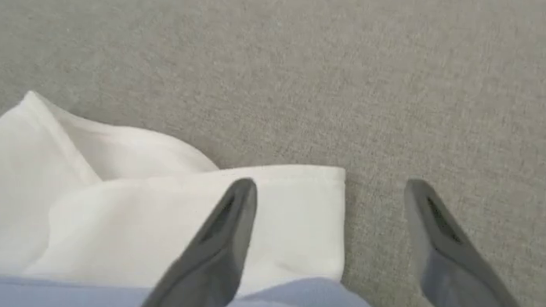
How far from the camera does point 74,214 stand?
0.19m

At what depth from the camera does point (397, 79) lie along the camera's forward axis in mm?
218

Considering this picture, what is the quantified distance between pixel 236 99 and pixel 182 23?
7.9 cm

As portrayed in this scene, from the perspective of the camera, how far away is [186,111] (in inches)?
8.95

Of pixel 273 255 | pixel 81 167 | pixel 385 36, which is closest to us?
pixel 273 255

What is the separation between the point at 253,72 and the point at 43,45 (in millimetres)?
149

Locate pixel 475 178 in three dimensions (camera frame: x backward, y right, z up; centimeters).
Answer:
(-18.0, 9.9, -1.3)

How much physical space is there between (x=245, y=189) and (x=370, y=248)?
9.0 centimetres

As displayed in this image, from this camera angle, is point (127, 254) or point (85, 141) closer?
point (127, 254)

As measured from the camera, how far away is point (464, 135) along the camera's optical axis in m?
0.19

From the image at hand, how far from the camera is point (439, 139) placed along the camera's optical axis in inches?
7.63

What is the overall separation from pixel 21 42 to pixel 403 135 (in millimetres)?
261

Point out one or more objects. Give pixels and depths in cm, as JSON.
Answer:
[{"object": "white fabric", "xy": [146, 205], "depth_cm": 18.4}]

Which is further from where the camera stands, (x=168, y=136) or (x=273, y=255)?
(x=168, y=136)

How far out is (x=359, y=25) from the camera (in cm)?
24.7

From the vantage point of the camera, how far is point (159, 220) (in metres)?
0.18

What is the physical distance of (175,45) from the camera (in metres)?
0.26

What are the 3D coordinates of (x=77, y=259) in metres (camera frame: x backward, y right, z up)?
(-0.177, -0.081, -0.045)
